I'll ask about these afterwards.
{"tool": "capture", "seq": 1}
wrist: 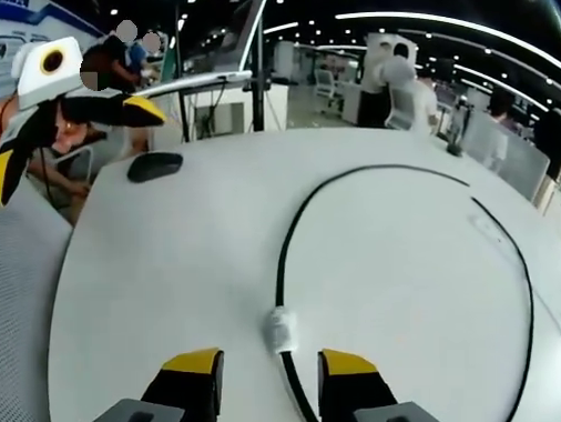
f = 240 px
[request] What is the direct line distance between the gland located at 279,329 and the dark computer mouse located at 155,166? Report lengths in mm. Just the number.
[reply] 311
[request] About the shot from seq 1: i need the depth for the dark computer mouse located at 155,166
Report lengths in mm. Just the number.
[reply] 328
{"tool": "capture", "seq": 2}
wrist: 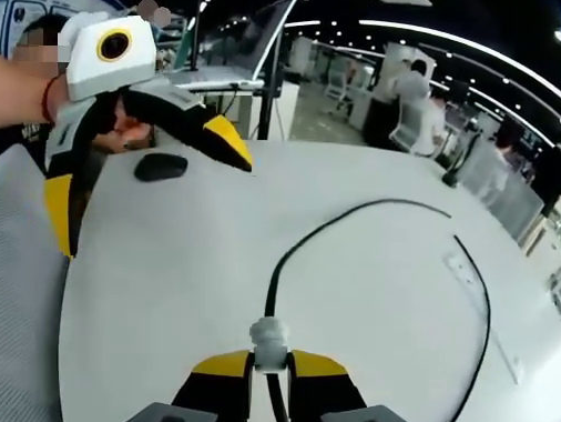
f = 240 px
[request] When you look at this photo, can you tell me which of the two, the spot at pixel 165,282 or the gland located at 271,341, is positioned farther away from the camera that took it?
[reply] spot at pixel 165,282
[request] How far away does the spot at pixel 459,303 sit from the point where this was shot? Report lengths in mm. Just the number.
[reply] 274
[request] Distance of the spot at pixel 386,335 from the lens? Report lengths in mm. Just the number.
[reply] 219
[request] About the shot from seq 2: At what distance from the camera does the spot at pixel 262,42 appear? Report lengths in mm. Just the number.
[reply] 453
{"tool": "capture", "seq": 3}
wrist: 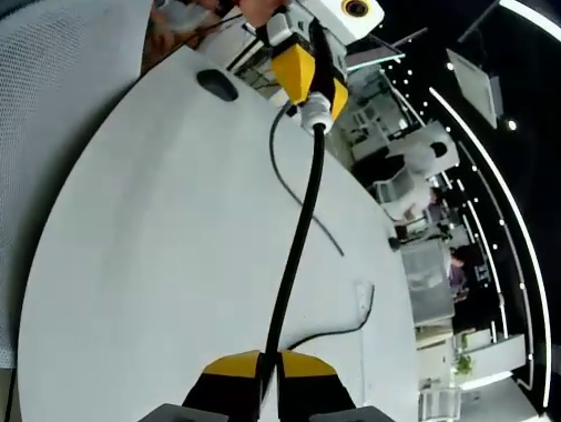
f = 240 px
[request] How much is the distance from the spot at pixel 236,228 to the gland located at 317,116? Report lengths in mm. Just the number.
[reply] 211
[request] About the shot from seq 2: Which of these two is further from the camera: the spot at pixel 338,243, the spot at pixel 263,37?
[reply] spot at pixel 263,37
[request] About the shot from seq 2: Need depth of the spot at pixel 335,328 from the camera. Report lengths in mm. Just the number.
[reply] 219
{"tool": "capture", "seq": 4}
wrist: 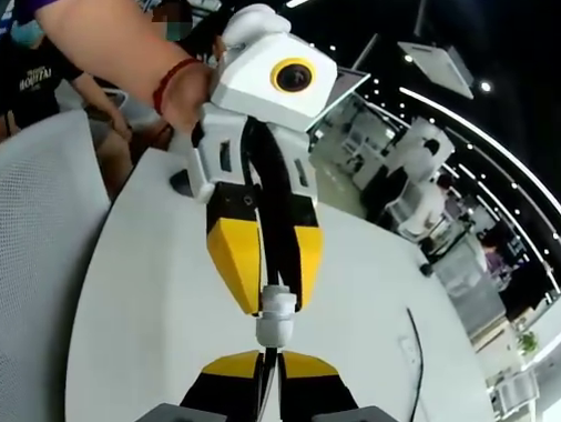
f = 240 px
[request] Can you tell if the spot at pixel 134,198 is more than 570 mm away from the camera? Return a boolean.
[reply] False
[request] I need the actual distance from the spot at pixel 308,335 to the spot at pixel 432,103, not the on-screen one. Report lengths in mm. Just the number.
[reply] 5087
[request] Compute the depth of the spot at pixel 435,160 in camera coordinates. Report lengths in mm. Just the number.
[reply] 2497
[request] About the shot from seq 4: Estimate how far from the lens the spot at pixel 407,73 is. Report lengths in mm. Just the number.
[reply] 3509
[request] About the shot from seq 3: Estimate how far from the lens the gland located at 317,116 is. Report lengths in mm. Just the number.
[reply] 142
